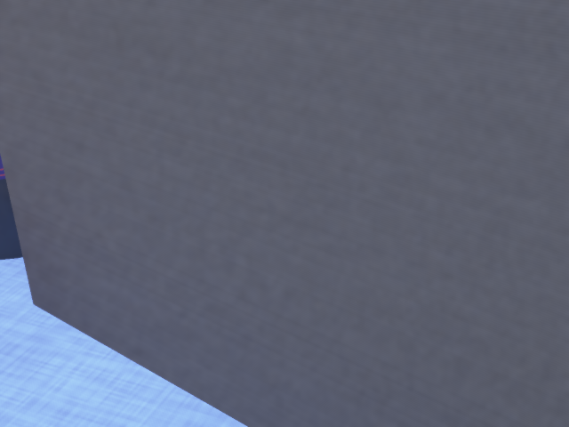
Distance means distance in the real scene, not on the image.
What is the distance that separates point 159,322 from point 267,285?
0.206 feet

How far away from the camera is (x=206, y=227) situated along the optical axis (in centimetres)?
25.0

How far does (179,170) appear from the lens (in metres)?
0.248

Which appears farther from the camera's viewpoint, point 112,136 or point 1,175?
point 1,175

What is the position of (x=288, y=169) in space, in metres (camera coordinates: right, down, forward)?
(0.001, -0.011, 0.217)

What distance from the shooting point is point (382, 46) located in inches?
7.21

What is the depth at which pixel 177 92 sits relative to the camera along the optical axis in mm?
235

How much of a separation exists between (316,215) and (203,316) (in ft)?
0.232

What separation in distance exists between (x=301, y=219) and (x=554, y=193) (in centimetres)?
7.2

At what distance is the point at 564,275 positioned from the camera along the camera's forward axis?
17.5 cm

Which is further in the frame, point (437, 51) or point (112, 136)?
point (112, 136)

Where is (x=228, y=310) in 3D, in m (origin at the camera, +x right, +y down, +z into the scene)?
(-0.018, 0.030, 0.259)

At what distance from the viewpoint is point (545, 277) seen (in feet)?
0.585

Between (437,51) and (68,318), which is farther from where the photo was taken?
(68,318)

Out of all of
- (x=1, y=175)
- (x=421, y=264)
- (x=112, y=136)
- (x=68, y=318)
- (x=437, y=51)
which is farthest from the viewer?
(x=1, y=175)

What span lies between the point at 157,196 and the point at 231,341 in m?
0.051

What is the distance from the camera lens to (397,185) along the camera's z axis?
0.195m

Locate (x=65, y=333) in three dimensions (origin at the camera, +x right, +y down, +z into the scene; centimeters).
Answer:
(-8.6, 4.7, 33.0)

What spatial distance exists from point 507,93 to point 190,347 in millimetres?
153

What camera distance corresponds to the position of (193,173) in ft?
0.802

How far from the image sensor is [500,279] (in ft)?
0.611

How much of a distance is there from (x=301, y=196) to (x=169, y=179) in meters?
0.053

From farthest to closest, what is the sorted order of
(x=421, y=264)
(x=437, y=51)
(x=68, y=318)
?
(x=68, y=318) → (x=421, y=264) → (x=437, y=51)
